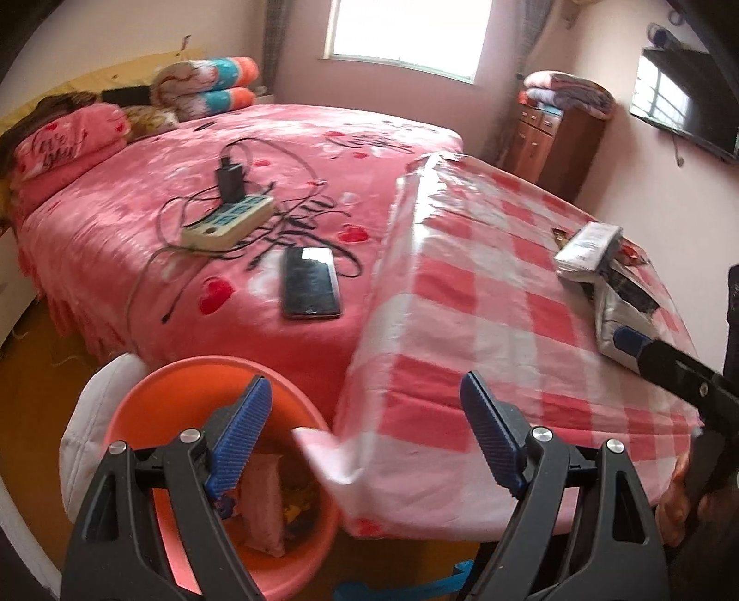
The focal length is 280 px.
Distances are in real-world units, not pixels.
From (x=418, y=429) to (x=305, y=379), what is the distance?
0.159 m

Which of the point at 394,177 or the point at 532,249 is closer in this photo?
the point at 532,249

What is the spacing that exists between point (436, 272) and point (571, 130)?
1.668 meters

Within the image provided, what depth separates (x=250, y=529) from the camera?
250 mm

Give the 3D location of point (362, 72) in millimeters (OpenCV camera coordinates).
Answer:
(-27, -2145, 2015)

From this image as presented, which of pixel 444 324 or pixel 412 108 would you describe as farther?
pixel 412 108

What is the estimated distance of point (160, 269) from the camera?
1.107 ft

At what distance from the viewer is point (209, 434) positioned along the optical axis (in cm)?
7.3

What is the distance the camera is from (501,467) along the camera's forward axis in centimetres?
6.8

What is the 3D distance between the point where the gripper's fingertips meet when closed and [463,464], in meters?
0.081

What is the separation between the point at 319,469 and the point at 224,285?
26.2cm

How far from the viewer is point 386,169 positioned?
0.670m

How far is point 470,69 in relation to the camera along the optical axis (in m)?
1.803

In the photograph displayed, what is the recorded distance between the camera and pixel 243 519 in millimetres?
262

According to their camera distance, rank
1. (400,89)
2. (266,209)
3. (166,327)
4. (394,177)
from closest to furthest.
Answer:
(166,327) → (266,209) → (394,177) → (400,89)

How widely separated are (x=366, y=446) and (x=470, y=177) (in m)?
0.459

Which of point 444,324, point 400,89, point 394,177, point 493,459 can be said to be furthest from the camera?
point 400,89

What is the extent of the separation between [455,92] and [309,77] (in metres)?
1.418

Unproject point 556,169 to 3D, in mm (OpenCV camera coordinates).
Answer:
(1133, -783, 1269)

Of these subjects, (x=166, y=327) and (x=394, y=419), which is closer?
(x=394, y=419)

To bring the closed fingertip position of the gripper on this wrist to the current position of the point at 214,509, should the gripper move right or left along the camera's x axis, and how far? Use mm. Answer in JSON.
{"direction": "left", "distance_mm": 35}

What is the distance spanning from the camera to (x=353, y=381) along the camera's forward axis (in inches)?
8.16

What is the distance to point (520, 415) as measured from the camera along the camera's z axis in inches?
3.10

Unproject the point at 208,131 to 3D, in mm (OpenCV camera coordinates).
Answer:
(-670, -721, 909)

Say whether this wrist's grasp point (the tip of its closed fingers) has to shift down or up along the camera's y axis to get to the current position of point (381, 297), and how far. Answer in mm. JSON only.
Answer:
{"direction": "up", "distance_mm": 39}

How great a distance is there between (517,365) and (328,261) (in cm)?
27.3

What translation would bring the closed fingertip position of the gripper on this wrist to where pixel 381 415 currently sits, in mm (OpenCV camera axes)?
(9, 30, 22)
